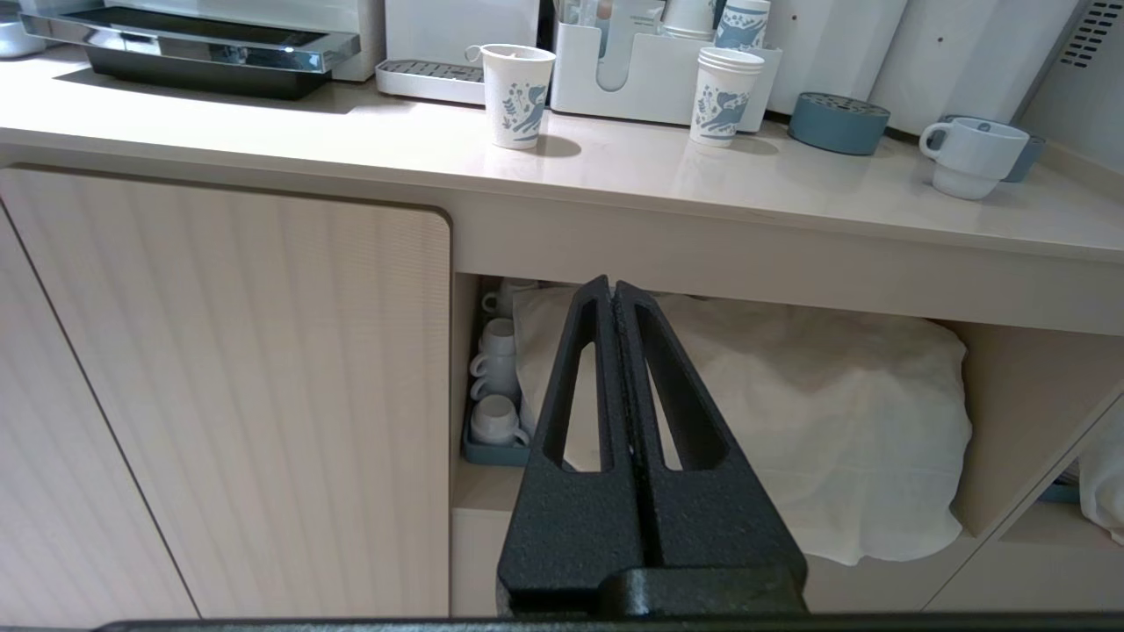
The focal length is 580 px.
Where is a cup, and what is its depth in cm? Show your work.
Position in the image: (516, 64)
Edge pixels: (492, 142), (512, 45)
Apparent size = sqrt((512 - 492)^2 + (142 - 45)^2) = 99 px
Real size ≈ 10.1 cm
Distance = focal length * real size / apparent size = 580 * 10.1 / 99 = 59.2 cm
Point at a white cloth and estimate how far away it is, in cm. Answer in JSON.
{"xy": [832, 383], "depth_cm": 83.0}
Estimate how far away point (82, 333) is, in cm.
60.3
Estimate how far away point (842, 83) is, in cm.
81.0
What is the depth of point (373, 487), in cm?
75.3
